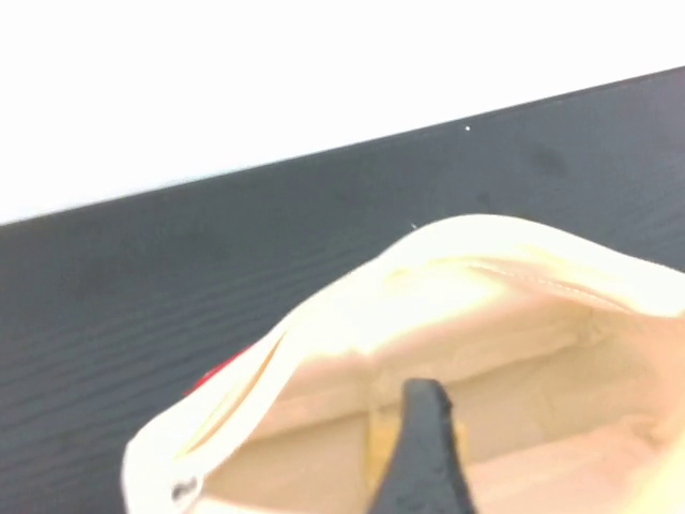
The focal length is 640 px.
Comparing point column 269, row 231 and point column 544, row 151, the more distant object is point column 544, row 151.
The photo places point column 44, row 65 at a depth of 0.287 m.
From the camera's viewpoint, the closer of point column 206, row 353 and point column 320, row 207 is point column 206, row 353.
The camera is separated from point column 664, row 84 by 0.416 m.
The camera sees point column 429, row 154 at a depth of 0.357 m.
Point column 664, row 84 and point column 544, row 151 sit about 0.113 m from each other.
